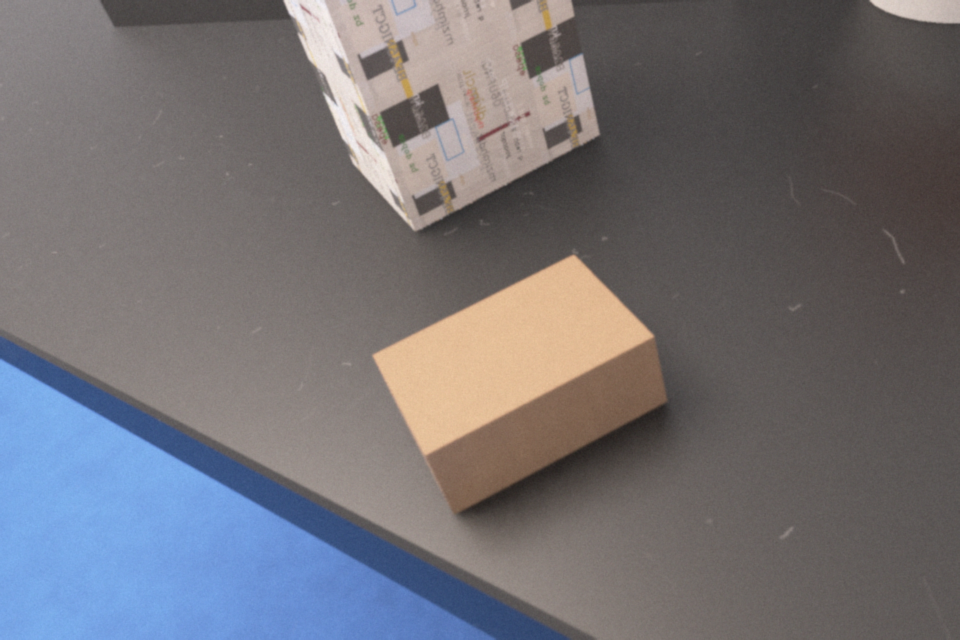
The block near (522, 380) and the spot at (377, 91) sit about 12.1 cm from each other.
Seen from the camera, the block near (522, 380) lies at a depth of 21.8 cm.
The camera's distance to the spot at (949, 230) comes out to 25.0 cm.
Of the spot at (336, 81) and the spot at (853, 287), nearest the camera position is the spot at (853, 287).
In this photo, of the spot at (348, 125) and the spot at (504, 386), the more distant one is the spot at (348, 125).
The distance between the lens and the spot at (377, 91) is 28.8 cm.
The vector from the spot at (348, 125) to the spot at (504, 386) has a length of 15.8 cm.
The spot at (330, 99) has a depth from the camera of 34.3 cm.
